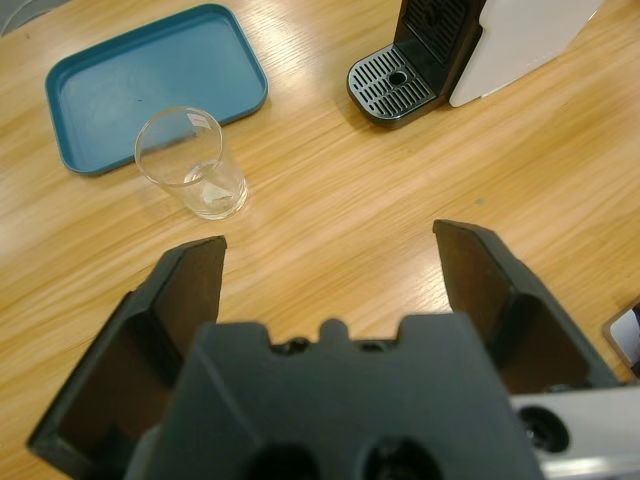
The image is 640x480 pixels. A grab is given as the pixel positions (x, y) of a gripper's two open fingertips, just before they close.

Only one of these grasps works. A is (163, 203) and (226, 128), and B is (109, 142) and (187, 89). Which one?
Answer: A

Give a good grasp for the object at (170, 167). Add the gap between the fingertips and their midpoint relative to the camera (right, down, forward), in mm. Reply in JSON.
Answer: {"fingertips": [[144, 186], [228, 128]], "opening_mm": 90, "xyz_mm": [-125, -92, 266]}

